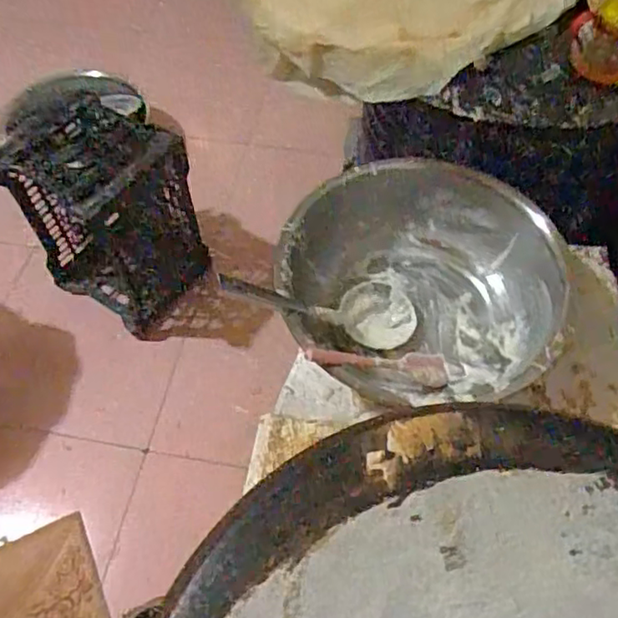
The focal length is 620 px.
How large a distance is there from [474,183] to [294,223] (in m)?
0.273

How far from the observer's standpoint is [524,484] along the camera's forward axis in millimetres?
483

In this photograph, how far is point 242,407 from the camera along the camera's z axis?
145.4cm

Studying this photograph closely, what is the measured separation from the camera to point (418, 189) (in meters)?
0.924

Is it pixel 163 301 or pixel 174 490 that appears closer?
pixel 174 490

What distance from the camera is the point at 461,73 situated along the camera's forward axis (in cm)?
85.9

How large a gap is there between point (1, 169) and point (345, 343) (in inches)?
39.30

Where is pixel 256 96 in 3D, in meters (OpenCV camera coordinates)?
(-0.121, -0.493, 1.433)

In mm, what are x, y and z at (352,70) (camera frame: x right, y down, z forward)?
(67, -363, 941)

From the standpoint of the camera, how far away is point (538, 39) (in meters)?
0.833

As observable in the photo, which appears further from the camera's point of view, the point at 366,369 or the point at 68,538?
the point at 68,538

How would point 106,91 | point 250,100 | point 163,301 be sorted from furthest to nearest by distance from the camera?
point 106,91 > point 163,301 > point 250,100

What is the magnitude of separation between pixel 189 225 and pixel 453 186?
794 mm

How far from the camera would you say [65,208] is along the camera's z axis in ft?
4.886

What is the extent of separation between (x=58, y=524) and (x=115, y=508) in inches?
4.82

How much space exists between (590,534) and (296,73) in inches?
33.42

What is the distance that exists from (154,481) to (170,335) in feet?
1.233

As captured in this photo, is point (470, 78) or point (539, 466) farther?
point (470, 78)

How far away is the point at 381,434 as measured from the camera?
516 mm

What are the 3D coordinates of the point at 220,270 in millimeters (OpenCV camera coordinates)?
(-226, -100, 1586)

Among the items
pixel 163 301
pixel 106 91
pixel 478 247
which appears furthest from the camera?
pixel 106 91

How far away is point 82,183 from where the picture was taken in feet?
4.689

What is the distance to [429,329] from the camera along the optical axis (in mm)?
918
